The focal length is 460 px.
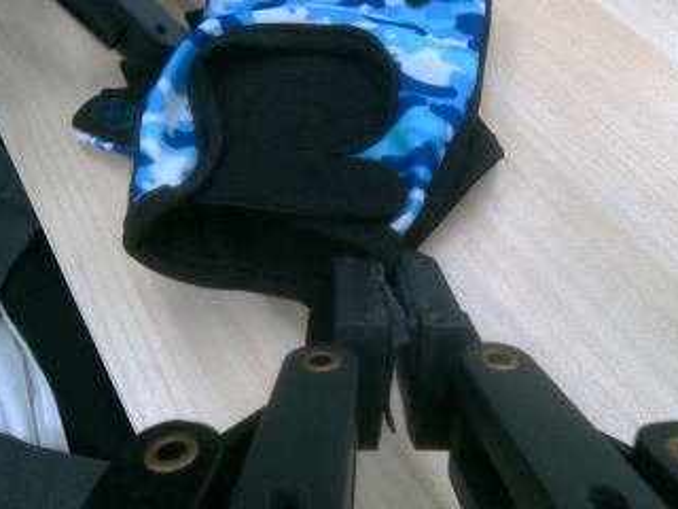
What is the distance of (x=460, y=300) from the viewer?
12.1 cm

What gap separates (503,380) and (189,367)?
8.6cm

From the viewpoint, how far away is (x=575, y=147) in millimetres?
134

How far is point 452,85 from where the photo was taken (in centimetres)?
11.7

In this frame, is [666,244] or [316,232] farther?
[666,244]

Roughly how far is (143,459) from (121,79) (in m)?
0.148

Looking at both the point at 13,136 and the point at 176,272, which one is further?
the point at 13,136

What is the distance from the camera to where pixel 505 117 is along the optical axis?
14.0 centimetres

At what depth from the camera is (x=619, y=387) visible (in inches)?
4.31

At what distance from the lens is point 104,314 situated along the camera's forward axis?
12.9 cm

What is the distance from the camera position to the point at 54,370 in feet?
0.700

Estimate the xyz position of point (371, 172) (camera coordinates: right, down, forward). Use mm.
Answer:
(6, -16, 91)

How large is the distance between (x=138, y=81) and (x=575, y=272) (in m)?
0.144

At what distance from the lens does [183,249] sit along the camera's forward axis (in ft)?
0.309

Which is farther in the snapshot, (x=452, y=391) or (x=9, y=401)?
(x=9, y=401)

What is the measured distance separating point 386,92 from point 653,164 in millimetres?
80

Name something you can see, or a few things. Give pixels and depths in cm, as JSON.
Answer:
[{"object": "glove", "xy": [295, 138], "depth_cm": 9.8}]

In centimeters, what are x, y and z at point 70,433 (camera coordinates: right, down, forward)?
(-12.0, 8.0, 20.5)
